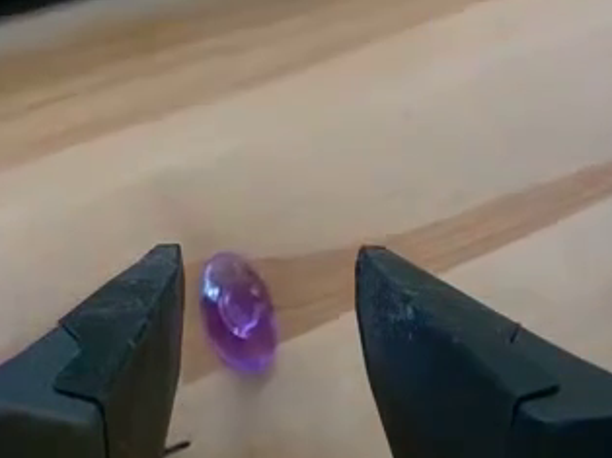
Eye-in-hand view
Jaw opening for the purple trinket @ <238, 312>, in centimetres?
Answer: 1.5
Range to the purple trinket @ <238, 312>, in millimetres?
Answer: 129
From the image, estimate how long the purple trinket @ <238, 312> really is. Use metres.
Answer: 0.026
